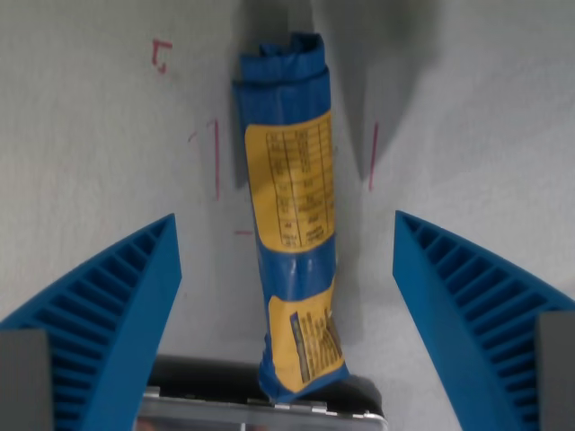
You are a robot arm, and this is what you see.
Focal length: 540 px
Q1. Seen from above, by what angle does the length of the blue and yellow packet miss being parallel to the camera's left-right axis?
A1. 84°

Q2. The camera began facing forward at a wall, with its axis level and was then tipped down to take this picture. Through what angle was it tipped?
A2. 66°

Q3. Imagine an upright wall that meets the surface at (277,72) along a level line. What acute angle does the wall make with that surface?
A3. 63°

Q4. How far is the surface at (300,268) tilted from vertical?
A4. 86°

